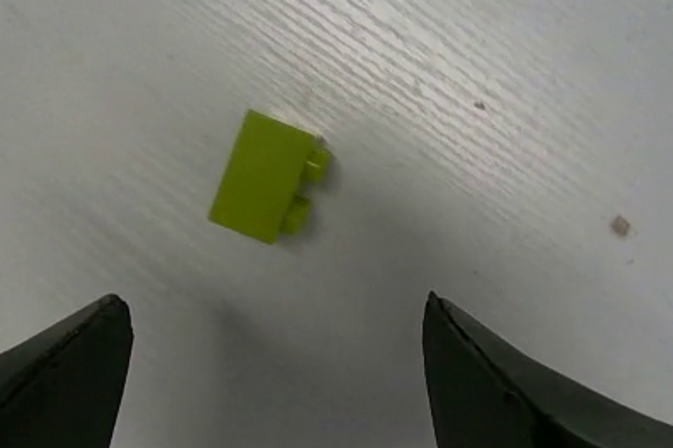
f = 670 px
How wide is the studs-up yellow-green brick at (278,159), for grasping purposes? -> roughly 2.1 centimetres
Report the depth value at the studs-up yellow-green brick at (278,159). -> roughly 17.6 centimetres
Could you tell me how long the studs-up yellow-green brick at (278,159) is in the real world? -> roughly 3.1 centimetres
